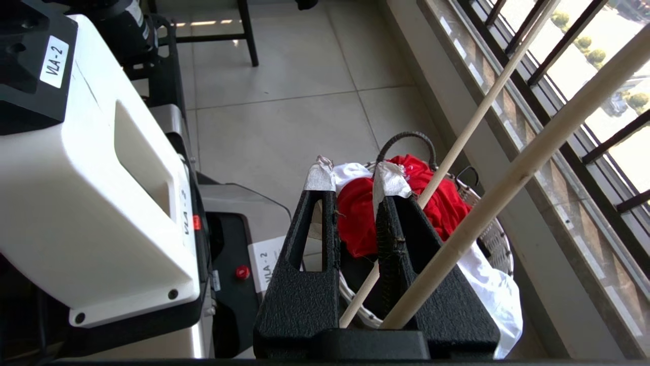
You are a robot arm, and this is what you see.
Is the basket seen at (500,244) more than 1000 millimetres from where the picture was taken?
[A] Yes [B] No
[B] No

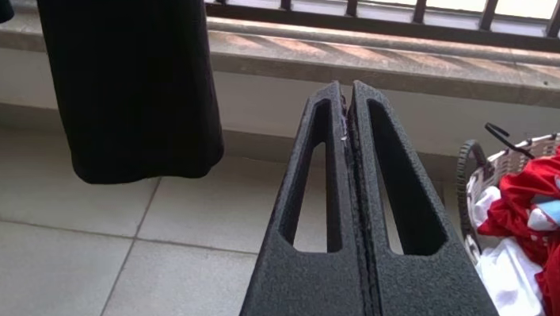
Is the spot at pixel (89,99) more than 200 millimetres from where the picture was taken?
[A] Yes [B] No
[A] Yes

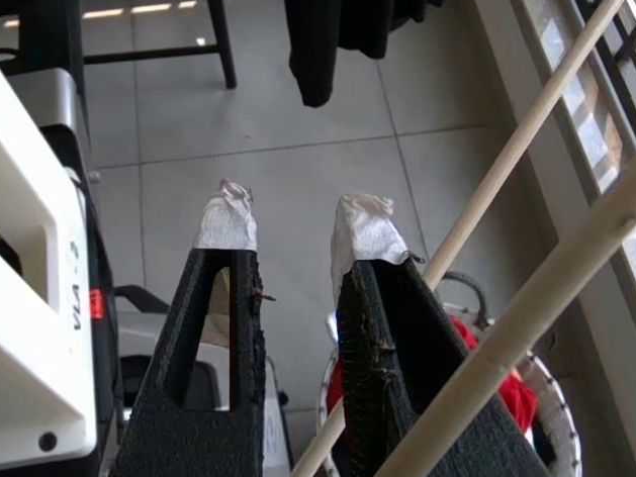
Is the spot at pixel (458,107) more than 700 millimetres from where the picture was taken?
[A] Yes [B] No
[A] Yes

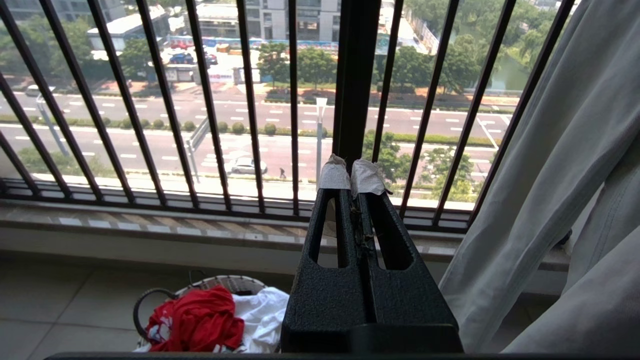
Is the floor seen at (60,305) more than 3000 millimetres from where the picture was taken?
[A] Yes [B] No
[B] No

